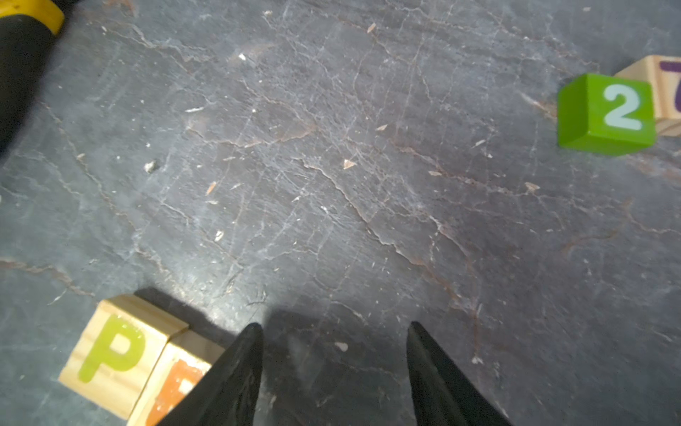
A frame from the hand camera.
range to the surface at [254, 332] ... 9 centimetres
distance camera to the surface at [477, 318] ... 11 centimetres
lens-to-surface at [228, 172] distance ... 11 centimetres
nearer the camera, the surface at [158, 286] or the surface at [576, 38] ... the surface at [158, 286]
